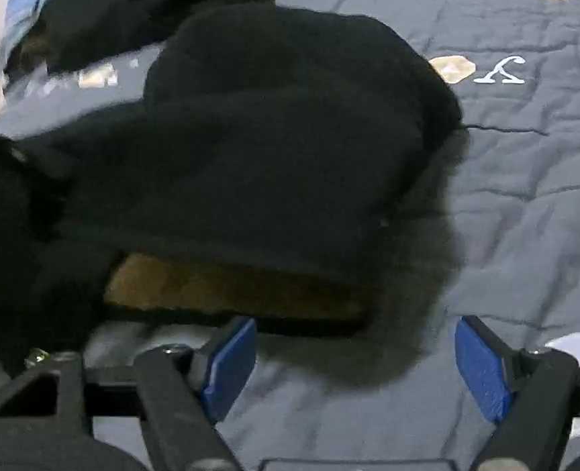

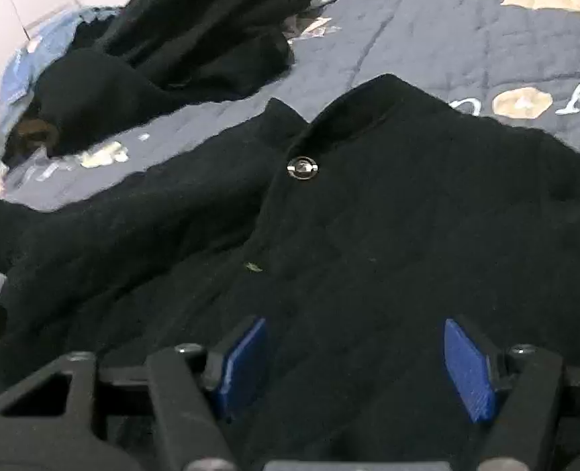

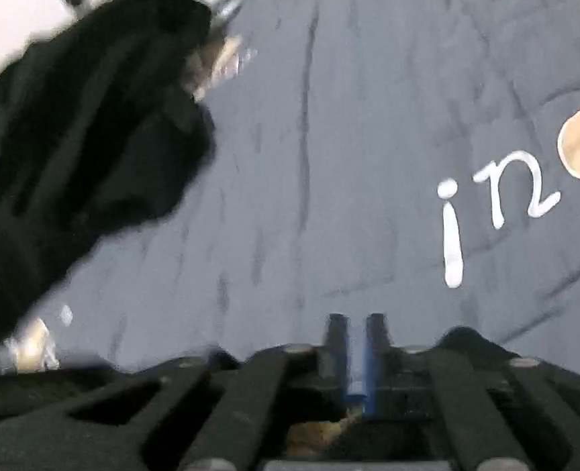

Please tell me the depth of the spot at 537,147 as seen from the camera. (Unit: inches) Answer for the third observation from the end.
Roughly 15.4 inches.
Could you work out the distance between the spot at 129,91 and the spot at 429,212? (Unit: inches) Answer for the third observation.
Just about 17.0 inches.
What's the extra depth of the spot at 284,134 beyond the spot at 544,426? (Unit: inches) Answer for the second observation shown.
The spot at 284,134 is farther by 13.0 inches.
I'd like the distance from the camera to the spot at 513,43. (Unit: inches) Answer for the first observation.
It's 20.9 inches away.
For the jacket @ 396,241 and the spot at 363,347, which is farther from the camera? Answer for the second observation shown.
My answer is the jacket @ 396,241.
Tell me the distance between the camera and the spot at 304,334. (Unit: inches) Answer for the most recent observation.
The depth is 11.4 inches.
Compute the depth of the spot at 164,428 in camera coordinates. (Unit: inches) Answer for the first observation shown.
2.8 inches.
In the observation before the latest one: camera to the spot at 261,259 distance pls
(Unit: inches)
The spot at 261,259 sits about 12.0 inches away.
